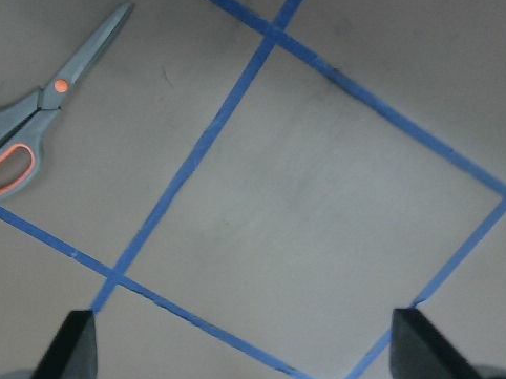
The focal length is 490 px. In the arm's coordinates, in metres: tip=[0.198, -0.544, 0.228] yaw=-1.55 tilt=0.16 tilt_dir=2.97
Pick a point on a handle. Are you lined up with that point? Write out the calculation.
Handle: pixel (25, 142)
Where the gripper would land: (226, 178)
Gap right in the image ≈ -0.154 m
Gap up in the image ≈ 0.030 m
Image right, in the arm's axes = (cos(yaw), sin(yaw)) = (cos(-1.55), sin(-1.55)) = (0.021, -1.000)
Image up, in the arm's axes = (-sin(yaw), cos(yaw)) = (1.000, 0.021)
Move = gap right · image right + gap up · image up = -0.154 · (0.021, -1.000) + 0.030 · (1.000, 0.021) = (0.027, 0.155) m
New position = tip + move = (0.198, -0.544) + (0.027, 0.155) = (0.225, -0.389) m
Distance to move = √(0.027² + 0.155²) = 0.157 m
Lined up (within 0.02 m)? 0.157 ≥ 0.02, so no
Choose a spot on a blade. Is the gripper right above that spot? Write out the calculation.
Blade: pixel (102, 37)
Where the gripper would land: (226, 178)
Gap right in the image ≈ -0.092 m
Gap up in the image ≈ 0.107 m
Image right, in the arm's axes = (cos(yaw), sin(yaw)) = (cos(-1.55), sin(-1.55)) = (0.021, -1.000)
Image up, in the arm's axes = (-sin(yaw), cos(yaw)) = (1.000, 0.021)
Move = gap right · image right + gap up · image up = -0.092 · (0.021, -1.000) + 0.107 · (1.000, 0.021) = (0.105, 0.094) m
New position = tip + move = (0.198, -0.544) + (0.105, 0.094) = (0.303, -0.450) m
Distance to move = √(0.105² + 0.094²) = 0.141 m
Lined up (within 0.02 m)? 0.141 ≥ 0.02, so no
